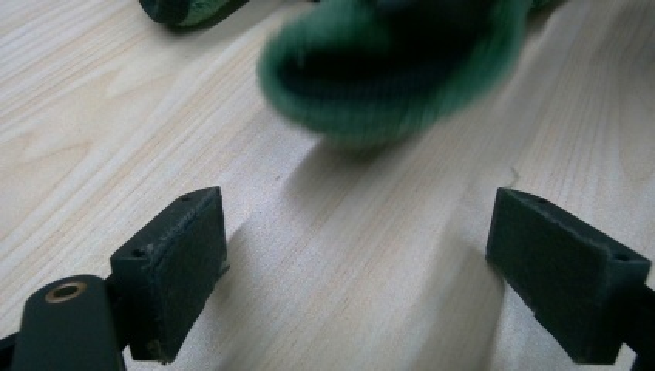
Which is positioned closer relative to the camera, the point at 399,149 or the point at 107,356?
the point at 107,356

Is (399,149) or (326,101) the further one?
(399,149)

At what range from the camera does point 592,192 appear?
0.372 feet

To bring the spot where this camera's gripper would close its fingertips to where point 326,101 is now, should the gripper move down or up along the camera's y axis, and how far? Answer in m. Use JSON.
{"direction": "up", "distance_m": 0.029}

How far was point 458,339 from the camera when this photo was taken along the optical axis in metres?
0.09

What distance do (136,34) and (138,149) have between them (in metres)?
0.06

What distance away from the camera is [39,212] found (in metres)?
0.11

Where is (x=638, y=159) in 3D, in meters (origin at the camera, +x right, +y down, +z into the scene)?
(0.111, -0.009, 0.119)

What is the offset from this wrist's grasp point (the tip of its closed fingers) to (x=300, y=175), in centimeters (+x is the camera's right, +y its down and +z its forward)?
(-1.9, -1.1, 0.3)

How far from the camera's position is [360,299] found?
9.8cm

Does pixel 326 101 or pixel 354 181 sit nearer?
pixel 326 101

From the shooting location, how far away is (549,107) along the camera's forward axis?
0.13m

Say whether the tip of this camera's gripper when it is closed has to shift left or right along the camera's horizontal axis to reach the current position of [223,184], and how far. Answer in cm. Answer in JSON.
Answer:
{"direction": "left", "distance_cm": 4.5}

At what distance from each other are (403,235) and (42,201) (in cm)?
12.1

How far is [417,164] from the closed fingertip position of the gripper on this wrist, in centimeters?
2.7

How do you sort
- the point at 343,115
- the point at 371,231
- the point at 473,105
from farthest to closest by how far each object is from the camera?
1. the point at 473,105
2. the point at 371,231
3. the point at 343,115

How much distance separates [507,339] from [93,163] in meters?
0.15

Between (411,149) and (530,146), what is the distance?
0.144 ft

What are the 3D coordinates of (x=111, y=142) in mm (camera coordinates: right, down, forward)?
(-80, -16, 123)

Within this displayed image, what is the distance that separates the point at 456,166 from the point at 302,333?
7.5 cm

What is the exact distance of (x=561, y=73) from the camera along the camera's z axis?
13.9 centimetres

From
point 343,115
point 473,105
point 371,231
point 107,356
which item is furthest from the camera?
point 473,105

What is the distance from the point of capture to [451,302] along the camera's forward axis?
0.10 metres

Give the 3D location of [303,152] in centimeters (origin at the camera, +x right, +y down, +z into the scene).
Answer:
(-0.9, -1.2, 12.1)

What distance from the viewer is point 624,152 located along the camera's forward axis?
0.395 feet

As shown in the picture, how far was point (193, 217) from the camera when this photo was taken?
7.1 centimetres

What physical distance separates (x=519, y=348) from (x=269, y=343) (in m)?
0.07
